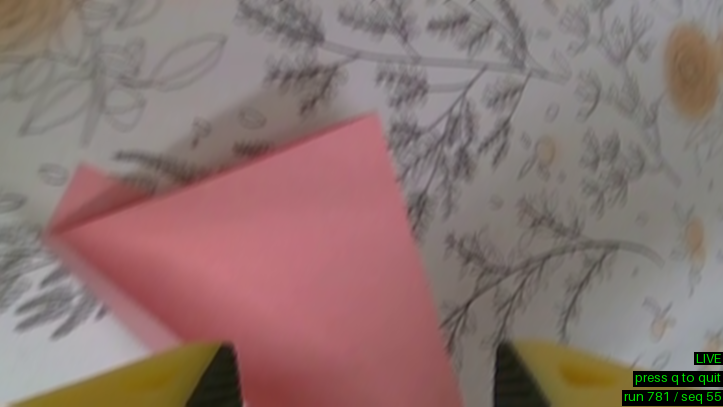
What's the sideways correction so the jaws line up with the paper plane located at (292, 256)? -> In the left-right direction, the paper plane located at (292, 256) is displaced from the claw by 1.7 centimeters to the left.
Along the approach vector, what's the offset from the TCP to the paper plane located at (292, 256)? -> The paper plane located at (292, 256) lies ahead of the gripper tips, along the gripper axis, by 7.1 centimeters.
